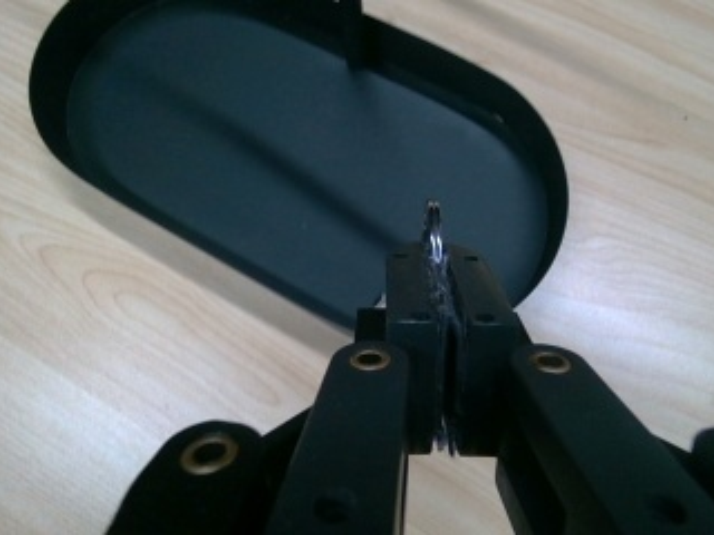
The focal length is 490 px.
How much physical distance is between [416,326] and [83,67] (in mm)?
310

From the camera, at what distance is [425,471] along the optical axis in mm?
226

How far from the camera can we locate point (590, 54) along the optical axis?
284mm

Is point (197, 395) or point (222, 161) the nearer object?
point (197, 395)

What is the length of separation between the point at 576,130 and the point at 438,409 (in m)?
0.24

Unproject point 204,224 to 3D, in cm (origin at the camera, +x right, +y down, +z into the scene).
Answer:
(-8.1, -2.3, 26.7)

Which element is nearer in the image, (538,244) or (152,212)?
(538,244)

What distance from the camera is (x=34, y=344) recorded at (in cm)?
25.7

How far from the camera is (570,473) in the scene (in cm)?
5.3

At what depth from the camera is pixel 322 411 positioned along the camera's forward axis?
0.06m

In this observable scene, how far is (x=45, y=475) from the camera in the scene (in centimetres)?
23.9

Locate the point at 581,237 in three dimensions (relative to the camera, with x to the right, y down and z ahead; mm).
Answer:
(121, -16, 253)

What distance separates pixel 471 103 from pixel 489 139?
23 millimetres

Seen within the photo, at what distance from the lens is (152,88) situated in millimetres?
295

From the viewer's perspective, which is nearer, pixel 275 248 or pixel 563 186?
pixel 563 186

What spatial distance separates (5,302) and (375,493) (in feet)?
0.93

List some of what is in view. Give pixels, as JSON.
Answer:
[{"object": "thin metal ring", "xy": [433, 224]}]

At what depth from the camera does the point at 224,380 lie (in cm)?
24.5
